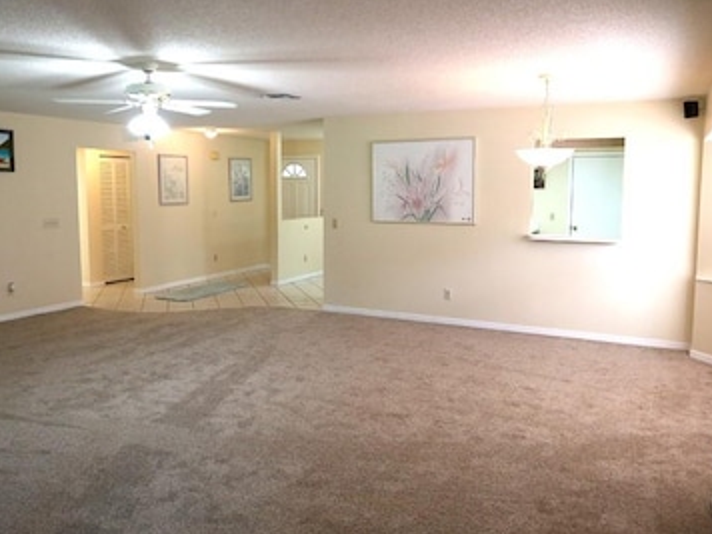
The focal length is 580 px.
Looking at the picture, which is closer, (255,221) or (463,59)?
(463,59)

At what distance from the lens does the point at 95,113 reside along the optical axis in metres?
6.88

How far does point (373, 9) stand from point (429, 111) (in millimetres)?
3858

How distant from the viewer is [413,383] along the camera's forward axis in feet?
15.5

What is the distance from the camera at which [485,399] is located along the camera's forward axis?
4.38 metres

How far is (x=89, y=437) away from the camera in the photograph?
3678 millimetres

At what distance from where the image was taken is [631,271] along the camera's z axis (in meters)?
5.81

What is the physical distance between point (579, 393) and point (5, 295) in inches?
249

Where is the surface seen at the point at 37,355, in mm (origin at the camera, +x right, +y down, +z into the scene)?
(-2990, 819, 5433)

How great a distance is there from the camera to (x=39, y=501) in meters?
2.94

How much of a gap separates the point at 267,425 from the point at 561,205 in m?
4.06

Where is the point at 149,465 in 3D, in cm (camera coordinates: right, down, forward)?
(-118, 113, 333)

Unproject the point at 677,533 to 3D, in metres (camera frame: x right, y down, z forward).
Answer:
(1.48, 1.22, 2.72)

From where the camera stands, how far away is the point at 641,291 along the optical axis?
228 inches

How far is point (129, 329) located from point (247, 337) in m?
1.42

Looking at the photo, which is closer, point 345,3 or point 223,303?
point 345,3

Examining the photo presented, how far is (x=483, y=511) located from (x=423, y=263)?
4.18m

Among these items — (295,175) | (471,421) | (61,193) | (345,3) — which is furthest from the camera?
(295,175)

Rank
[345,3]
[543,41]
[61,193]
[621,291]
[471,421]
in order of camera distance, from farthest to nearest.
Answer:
[61,193] > [621,291] > [471,421] > [543,41] > [345,3]

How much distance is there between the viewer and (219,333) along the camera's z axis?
6.29 metres

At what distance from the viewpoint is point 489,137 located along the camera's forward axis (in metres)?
6.37

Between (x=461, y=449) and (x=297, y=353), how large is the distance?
2349mm
